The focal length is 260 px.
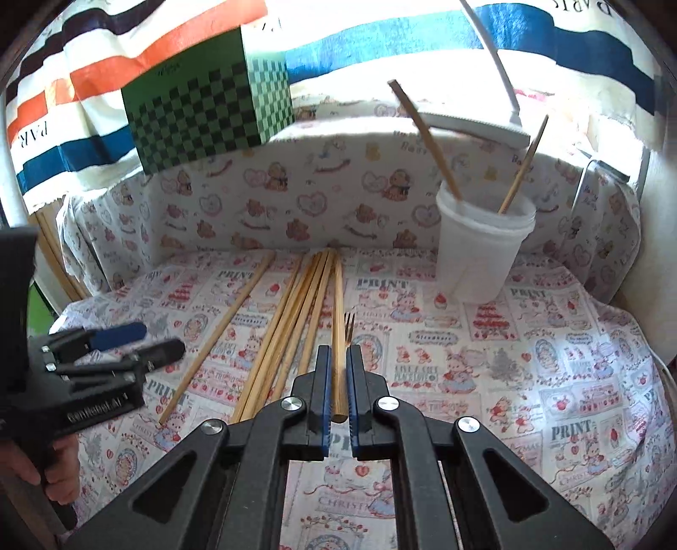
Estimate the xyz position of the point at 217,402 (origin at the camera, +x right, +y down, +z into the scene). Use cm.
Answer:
(-9.8, 9.5, 18.0)

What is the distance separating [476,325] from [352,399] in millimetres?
183

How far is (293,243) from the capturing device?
12.92 inches

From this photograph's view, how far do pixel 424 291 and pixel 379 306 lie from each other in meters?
0.052

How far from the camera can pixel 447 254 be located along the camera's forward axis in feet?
0.757

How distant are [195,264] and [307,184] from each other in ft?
0.646

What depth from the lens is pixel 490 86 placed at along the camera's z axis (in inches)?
9.08

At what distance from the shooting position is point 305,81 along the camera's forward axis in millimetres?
281

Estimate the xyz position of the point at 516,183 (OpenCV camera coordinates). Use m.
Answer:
(0.179, -0.102, 0.201)

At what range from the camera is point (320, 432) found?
0.070 meters

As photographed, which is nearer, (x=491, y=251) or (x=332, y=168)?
(x=491, y=251)

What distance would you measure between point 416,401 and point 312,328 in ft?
0.356

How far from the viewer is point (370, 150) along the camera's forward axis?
236 mm

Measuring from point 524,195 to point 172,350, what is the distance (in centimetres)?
37.6

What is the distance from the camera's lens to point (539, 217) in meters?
0.245

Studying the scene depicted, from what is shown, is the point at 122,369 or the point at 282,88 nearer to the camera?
the point at 122,369

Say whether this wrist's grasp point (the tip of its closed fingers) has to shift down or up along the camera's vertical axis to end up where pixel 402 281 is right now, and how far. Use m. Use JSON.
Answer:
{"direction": "up", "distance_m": 0.041}

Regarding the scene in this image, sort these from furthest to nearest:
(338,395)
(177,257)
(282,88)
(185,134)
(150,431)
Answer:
1. (177,257)
2. (282,88)
3. (185,134)
4. (150,431)
5. (338,395)

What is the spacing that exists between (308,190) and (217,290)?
6.21 inches

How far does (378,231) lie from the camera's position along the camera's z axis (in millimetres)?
301

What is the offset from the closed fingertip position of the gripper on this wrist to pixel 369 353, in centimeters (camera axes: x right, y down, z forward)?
(2.5, 2.0, 8.1)

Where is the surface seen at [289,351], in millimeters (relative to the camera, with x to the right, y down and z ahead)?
(-41, 55, 209)

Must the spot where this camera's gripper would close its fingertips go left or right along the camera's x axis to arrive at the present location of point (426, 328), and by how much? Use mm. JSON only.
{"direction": "right", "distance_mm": 79}

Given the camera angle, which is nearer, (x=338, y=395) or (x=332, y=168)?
(x=338, y=395)

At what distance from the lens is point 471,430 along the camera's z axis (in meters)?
0.062

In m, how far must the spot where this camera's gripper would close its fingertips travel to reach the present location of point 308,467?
0.088

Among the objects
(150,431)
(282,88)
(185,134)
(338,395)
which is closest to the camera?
(338,395)
